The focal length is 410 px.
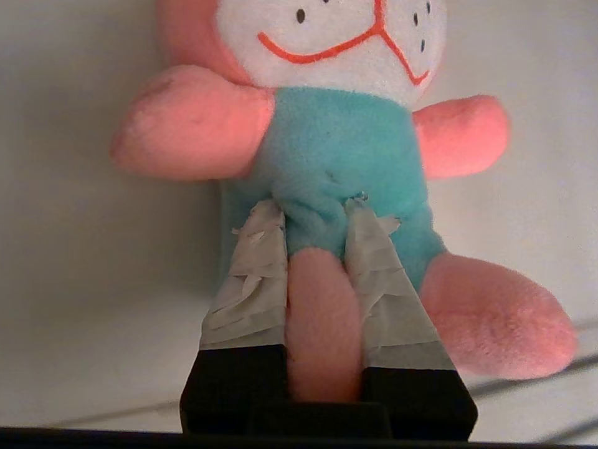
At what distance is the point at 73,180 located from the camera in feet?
0.536

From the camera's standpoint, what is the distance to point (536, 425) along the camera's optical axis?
0.290 m

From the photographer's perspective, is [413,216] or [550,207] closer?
[413,216]

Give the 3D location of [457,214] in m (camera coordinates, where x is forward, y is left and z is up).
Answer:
(0.277, -0.103, 0.006)

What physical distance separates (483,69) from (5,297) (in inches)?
13.38

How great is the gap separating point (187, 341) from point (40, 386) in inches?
2.34

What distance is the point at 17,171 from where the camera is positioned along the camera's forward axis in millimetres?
153

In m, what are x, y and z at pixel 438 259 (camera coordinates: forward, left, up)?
(0.153, -0.050, -0.013)

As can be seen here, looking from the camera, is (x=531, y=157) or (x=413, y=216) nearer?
(x=413, y=216)

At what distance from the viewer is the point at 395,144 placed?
0.158 metres

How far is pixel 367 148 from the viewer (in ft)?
0.500

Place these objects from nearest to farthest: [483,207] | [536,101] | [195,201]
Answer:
[195,201], [483,207], [536,101]

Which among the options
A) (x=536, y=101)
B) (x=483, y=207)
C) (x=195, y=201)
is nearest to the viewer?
(x=195, y=201)

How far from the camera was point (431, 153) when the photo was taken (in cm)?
18.3

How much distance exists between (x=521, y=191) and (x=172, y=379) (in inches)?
10.95

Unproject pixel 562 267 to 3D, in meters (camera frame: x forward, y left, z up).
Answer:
(0.326, -0.201, -0.033)

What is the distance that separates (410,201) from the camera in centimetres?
16.0

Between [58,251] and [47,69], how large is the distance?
0.078m

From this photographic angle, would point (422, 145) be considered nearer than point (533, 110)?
Yes

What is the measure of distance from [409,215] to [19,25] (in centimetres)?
17.9

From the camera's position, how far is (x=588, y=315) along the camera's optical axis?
334mm

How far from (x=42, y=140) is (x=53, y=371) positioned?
94mm

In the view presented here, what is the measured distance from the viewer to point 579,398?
316 millimetres
